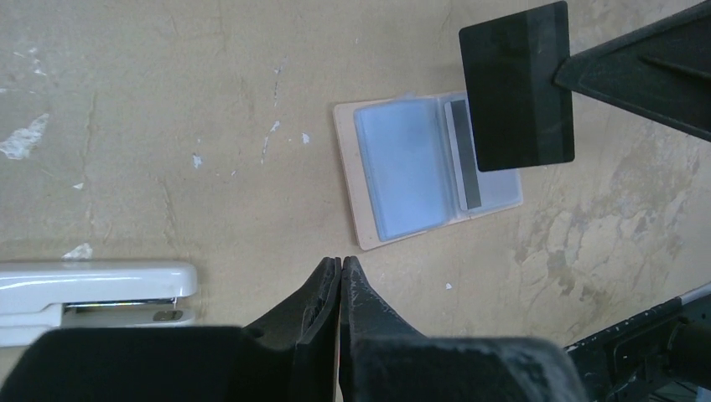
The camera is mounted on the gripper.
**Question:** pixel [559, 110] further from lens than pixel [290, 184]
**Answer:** no

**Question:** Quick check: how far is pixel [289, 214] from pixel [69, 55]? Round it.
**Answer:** 6 inches

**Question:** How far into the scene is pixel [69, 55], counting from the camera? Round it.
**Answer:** 8 inches

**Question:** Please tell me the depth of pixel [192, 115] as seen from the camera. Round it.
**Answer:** 9 inches

